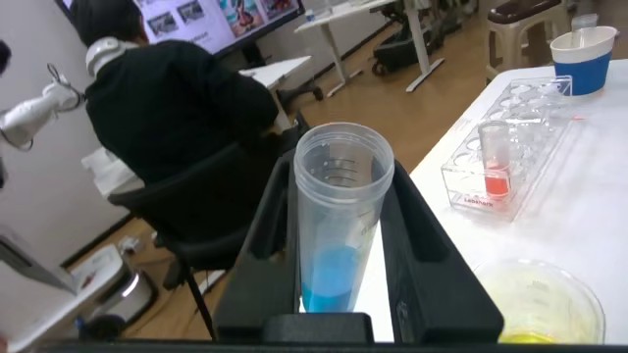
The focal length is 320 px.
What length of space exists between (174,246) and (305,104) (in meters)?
2.509

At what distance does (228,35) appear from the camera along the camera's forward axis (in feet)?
9.036

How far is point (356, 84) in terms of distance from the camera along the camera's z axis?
10.233 ft

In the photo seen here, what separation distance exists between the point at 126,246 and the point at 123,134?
162.3cm

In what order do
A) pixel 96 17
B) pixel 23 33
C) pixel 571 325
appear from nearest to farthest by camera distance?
pixel 571 325 < pixel 96 17 < pixel 23 33

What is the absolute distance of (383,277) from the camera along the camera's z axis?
1.332 ft

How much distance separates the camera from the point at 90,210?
260.3 cm

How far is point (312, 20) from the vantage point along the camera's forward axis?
2.872 metres

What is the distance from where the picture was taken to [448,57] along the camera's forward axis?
2754 mm

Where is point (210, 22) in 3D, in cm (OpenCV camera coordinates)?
(-82.1, -128.6, 264.4)

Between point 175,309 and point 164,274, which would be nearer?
point 175,309

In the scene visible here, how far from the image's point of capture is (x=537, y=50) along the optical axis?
1.803m

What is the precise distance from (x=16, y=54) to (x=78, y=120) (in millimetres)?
534

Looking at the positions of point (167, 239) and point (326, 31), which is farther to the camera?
point (326, 31)

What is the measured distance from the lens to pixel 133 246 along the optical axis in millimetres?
2222

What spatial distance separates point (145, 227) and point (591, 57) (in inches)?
108.71

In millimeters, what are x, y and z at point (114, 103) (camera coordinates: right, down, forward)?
(-564, -209, 914)

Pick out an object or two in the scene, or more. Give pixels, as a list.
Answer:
- beaker [542,306]
- tube [339,226]
